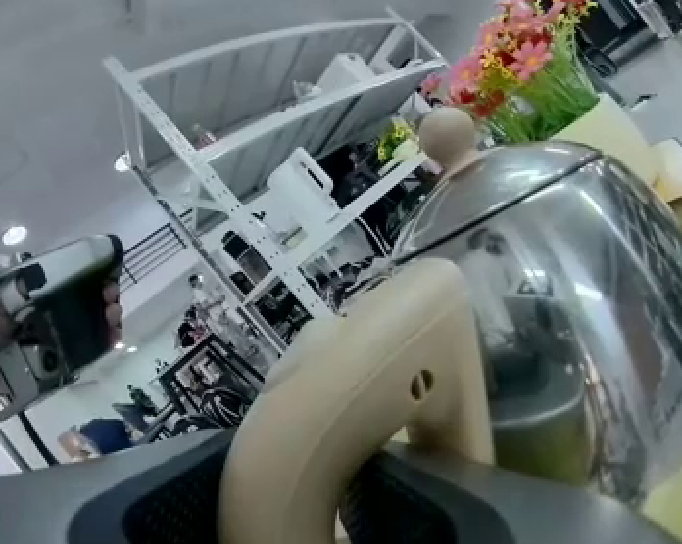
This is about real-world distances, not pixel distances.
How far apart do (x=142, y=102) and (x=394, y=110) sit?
6.316 ft

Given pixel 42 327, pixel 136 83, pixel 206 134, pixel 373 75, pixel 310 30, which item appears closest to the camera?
pixel 42 327

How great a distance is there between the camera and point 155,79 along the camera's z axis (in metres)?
0.855

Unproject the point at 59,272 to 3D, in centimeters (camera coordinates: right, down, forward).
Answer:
(-20.2, -0.2, 15.8)

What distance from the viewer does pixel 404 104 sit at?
2241 millimetres

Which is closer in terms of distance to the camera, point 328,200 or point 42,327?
point 42,327

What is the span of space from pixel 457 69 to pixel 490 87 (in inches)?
1.22

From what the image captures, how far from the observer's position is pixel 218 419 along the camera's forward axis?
5.711 feet

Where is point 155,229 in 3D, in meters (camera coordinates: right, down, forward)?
(-4.330, -1.052, 6.143)

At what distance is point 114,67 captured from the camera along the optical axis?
0.749 m

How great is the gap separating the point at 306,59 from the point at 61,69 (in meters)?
1.543

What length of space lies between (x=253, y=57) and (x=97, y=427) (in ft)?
9.379

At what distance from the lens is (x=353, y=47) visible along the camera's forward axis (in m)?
1.759

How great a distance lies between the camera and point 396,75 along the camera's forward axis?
148.1 cm

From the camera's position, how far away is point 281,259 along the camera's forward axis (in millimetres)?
849

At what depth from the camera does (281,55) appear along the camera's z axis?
1.323 meters

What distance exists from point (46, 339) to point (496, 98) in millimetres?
428

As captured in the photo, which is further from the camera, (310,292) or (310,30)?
(310,30)

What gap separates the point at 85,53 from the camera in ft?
3.917

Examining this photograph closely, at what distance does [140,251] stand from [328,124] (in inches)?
252.72

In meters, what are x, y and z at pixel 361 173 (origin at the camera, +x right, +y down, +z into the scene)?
(0.089, -0.404, 1.195)

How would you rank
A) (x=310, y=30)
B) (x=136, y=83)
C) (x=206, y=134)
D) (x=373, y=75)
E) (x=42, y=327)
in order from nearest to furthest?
(x=42, y=327), (x=136, y=83), (x=206, y=134), (x=310, y=30), (x=373, y=75)

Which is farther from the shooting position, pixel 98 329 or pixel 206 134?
pixel 206 134
